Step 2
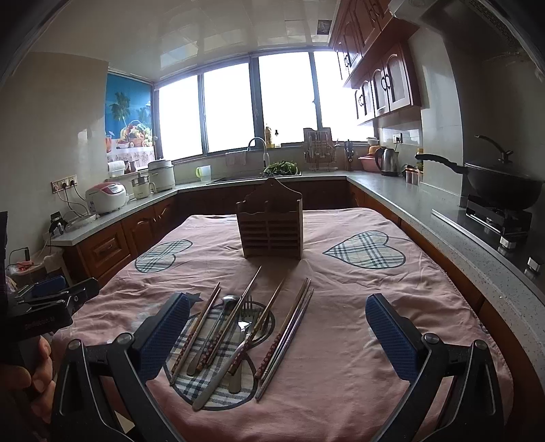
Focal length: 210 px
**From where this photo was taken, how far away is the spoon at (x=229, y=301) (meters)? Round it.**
0.35 metres

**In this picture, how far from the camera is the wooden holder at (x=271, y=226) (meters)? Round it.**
0.47 metres

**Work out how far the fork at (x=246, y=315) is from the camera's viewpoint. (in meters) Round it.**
0.32 metres

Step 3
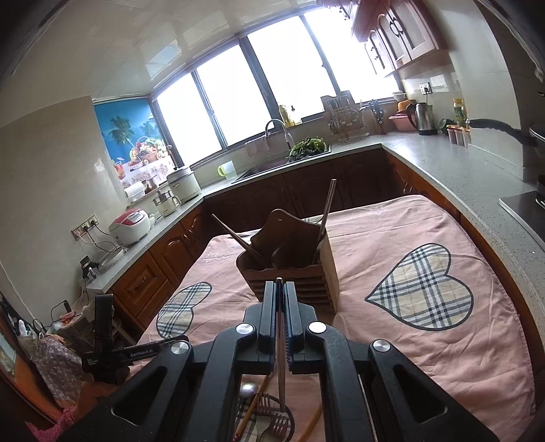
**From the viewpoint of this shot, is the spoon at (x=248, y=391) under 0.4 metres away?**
yes

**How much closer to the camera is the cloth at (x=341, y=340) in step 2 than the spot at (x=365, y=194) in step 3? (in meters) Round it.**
1.08 metres

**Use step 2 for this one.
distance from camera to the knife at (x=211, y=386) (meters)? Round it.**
0.20 metres

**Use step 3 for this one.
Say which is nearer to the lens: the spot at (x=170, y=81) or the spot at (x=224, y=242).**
the spot at (x=224, y=242)

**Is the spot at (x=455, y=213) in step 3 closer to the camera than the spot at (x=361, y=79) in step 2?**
yes

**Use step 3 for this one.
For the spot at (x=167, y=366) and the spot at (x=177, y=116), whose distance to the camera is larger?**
the spot at (x=177, y=116)

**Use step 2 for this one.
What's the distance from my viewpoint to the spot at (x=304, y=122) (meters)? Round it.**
2.03 metres

